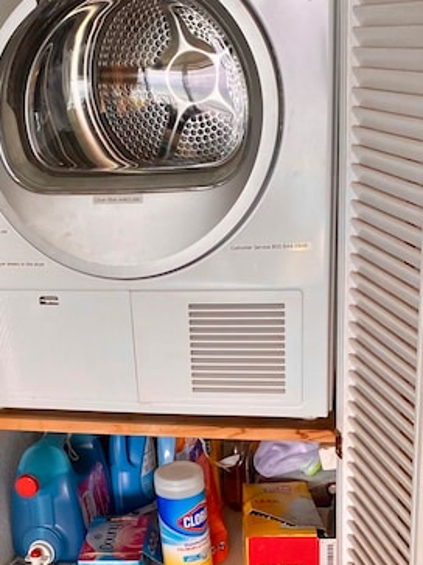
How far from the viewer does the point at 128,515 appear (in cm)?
175

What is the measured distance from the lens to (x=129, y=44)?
1545 mm

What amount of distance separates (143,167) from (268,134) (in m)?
0.26

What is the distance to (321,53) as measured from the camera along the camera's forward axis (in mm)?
1359

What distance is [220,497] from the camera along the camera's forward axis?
182cm

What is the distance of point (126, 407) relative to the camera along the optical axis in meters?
1.55

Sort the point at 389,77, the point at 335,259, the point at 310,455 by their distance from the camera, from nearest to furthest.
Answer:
the point at 389,77, the point at 335,259, the point at 310,455

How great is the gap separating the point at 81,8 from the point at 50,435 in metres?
0.71

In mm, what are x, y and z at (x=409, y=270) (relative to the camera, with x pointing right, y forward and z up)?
(220, 1158, 11)

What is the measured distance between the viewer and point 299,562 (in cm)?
152

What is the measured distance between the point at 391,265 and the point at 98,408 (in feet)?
1.86

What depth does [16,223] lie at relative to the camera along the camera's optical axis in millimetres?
1477

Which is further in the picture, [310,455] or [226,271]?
[310,455]

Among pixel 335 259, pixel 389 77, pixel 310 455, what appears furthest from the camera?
pixel 310 455

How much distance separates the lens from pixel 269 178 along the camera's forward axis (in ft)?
4.59

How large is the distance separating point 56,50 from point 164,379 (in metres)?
0.51

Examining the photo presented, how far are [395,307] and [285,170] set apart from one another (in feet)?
0.93

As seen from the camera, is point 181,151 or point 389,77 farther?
point 181,151

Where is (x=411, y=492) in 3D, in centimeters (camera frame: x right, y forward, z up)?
(23, 118, -25)

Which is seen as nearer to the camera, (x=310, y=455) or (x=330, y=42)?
(x=330, y=42)

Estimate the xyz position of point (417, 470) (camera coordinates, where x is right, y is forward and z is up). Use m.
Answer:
(0.23, 1.15, -0.21)

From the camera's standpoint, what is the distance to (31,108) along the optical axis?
5.08ft

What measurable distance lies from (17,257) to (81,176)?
0.16 meters
